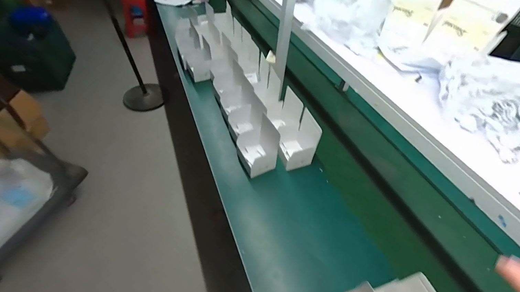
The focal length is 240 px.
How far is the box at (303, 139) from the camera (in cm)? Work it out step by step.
Opposite edges: (318, 123), (283, 164)
Real size ≈ 21.7 cm
Apparent size = √((318 − 283)² + (164 − 123)²) = 54 px
Distance = focal length × real size ÷ apparent size = 240 × 21.7 ÷ 54 = 96.4 cm
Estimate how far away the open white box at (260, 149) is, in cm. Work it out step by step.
Opposite edges: (263, 113), (250, 177)
Real size ≈ 26.7 cm
Apparent size = √((263 − 250)² + (177 − 113)²) = 65 px
Distance = focal length × real size ÷ apparent size = 240 × 26.7 ÷ 65 = 98.6 cm
